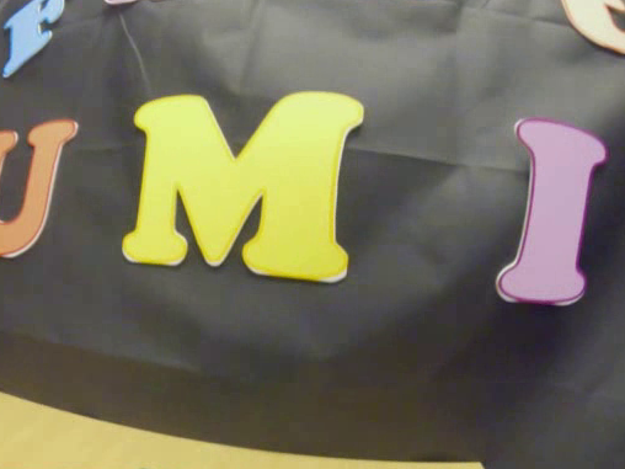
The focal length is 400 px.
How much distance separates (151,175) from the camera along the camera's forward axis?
601 mm

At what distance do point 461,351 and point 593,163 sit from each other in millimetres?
420

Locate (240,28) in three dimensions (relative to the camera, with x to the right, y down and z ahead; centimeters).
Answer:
(-12.0, -43.2, 61.5)

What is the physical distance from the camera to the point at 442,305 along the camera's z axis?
0.544 m

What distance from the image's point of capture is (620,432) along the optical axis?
1.567ft

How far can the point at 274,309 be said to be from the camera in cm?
57.0

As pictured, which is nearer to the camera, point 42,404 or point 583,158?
point 583,158

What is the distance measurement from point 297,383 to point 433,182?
0.403 meters

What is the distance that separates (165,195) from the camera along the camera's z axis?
0.597 metres

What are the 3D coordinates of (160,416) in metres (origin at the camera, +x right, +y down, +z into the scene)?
(-0.272, 0.350, 0.584)

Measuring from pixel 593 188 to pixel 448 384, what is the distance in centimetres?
43.8

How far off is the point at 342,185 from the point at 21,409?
2.544 ft

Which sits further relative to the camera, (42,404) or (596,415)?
(42,404)

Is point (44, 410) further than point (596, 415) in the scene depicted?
Yes

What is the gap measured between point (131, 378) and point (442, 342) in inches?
20.41

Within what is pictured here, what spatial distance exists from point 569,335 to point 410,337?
0.901 feet

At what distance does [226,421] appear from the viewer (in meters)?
0.581

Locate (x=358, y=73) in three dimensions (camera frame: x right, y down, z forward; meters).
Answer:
(0.073, -0.302, 0.590)

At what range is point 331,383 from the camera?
1.849 ft

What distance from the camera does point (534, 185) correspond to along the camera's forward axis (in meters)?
0.532

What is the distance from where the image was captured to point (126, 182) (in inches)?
23.79
